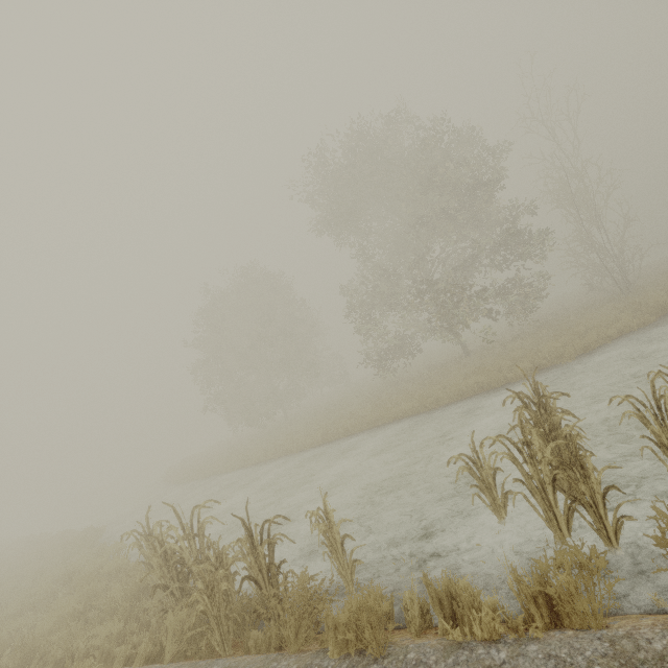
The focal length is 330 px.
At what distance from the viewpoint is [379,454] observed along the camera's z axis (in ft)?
37.9

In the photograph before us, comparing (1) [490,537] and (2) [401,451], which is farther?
(2) [401,451]

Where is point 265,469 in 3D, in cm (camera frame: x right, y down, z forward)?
(-348, 687, 1698)

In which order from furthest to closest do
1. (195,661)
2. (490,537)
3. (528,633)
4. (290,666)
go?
(490,537), (195,661), (290,666), (528,633)

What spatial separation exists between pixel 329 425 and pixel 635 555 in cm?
1611

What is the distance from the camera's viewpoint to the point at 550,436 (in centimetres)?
493

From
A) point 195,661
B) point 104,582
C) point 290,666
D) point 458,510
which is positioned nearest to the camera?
point 290,666

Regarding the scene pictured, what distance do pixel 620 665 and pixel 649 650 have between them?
8.8 inches

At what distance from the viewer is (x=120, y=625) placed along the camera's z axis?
19.2 feet

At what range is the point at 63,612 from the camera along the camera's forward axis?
23.7 feet

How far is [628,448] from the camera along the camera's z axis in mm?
5867

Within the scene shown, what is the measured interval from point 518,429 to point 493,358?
388 inches

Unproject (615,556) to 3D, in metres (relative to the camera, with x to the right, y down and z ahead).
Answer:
(3.20, 2.53, 3.79)

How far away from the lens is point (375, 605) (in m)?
3.15

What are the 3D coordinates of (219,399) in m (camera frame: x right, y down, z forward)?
(-9.70, 5.54, 28.34)

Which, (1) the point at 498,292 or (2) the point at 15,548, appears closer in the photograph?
(1) the point at 498,292

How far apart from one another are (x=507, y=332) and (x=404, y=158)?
53.0 ft

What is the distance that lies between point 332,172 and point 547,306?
29099 millimetres

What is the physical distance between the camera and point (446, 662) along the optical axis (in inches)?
106

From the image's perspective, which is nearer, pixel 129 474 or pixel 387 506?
pixel 387 506

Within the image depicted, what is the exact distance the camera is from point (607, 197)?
814 inches

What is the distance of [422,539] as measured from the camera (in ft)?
18.8
